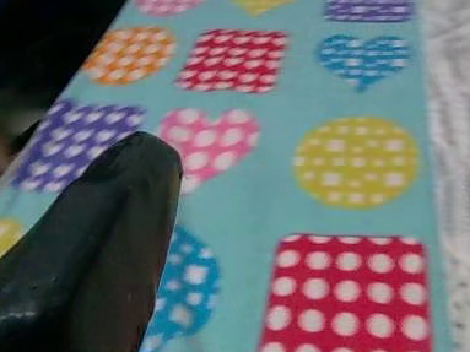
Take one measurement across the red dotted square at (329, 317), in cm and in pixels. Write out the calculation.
Real size ~ 13.7 cm
Opposite edges: (265, 316), (430, 321)
Size in pixels = sqrt((430 - 265)**2 + (321 - 316)**2) = 165 px
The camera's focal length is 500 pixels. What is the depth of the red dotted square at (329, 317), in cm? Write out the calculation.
Distance = focal length * real size / size in pixels = 500 * 13.7 / 165 = 41.5 cm
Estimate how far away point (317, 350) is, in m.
0.399
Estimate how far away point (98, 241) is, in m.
0.064
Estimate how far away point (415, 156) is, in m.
0.547
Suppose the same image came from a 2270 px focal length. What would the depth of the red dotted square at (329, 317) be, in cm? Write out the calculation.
Distance = focal length * real size / size in pixels = 2270 * 13.7 / 165 = 188.5 cm
